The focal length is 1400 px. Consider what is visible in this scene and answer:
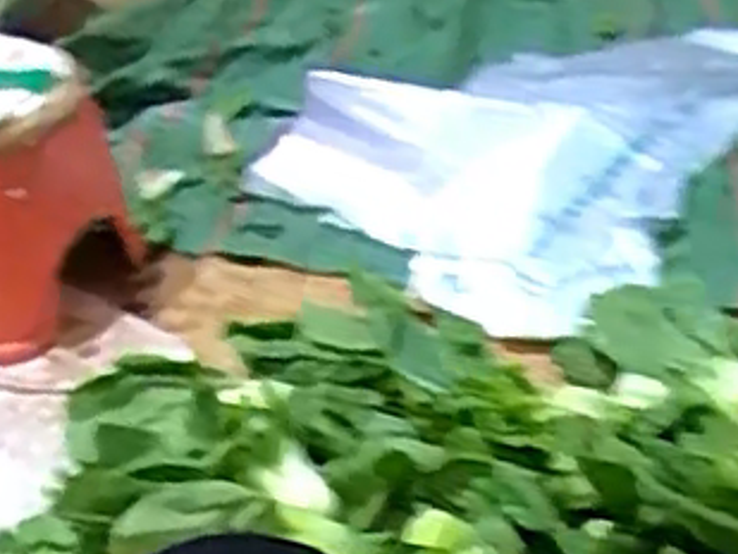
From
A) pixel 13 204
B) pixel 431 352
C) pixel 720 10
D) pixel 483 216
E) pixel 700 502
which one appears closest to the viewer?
pixel 700 502

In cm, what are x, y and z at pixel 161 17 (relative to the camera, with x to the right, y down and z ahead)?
(-31.0, -38.7, 207.6)

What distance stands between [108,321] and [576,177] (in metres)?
0.53

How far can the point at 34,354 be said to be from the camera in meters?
1.33

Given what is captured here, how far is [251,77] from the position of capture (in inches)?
71.59

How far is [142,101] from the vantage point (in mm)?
1754

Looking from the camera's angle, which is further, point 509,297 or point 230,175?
point 230,175

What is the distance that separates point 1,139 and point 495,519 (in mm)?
600

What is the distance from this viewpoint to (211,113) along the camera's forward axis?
172.0 cm

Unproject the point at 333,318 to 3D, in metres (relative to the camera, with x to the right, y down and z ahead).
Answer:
(-0.032, 0.037, 1.244)

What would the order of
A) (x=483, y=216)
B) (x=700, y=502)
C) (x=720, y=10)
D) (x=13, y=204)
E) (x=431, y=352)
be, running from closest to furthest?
(x=700, y=502), (x=431, y=352), (x=13, y=204), (x=483, y=216), (x=720, y=10)

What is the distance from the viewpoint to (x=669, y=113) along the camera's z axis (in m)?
1.69

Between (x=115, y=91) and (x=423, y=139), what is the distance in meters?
0.43

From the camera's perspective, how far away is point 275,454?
42.59 inches

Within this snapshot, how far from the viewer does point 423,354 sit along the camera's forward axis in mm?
1165

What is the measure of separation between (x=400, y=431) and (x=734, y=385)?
31.8 centimetres

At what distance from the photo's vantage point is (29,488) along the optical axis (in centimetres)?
122.4

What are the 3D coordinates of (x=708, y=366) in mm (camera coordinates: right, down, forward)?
(292, 77, 1240)

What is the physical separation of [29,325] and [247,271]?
0.811 feet

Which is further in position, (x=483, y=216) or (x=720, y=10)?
(x=720, y=10)

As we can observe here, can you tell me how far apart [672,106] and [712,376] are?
21.27 inches

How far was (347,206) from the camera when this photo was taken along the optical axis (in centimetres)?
153.8
